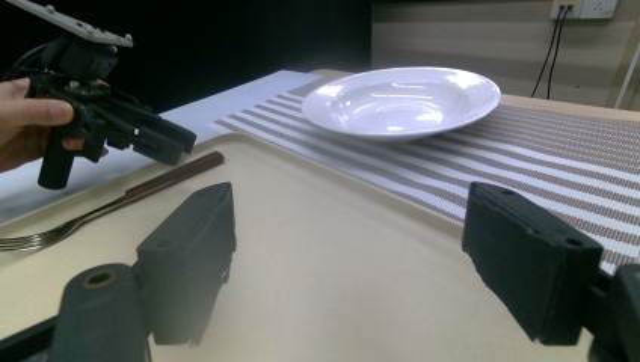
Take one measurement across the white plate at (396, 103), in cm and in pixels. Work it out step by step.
Physical size ≈ 20.0 cm
Edge pixels: (302, 104), (497, 104)
Size in the image = 497 − 302 = 195 px
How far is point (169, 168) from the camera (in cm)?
34.9
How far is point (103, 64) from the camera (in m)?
0.308
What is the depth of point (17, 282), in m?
0.232
